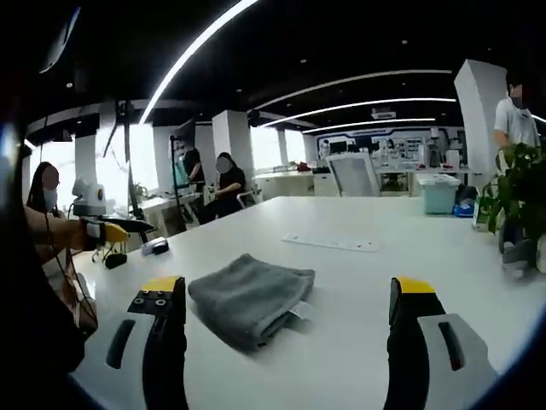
> Which one's nearer, the point at (146, 166) or the small white tag located at (299, 313)?
Pretty sure it's the small white tag located at (299, 313).
> Which one's nearer, the point at (385, 264) or the point at (229, 331)?
Pretty sure it's the point at (229, 331).
> Which one's nearer, the point at (182, 59) or the point at (355, 334)?
Pretty sure it's the point at (355, 334).
> Which one's nearer, the point at (174, 105) or the point at (208, 163)?
Pretty sure it's the point at (174, 105).
> If I drew a straight line from the point at (355, 334) to the small white tag located at (299, 313), how long would it be, in metres?
Roughly 0.093 m.
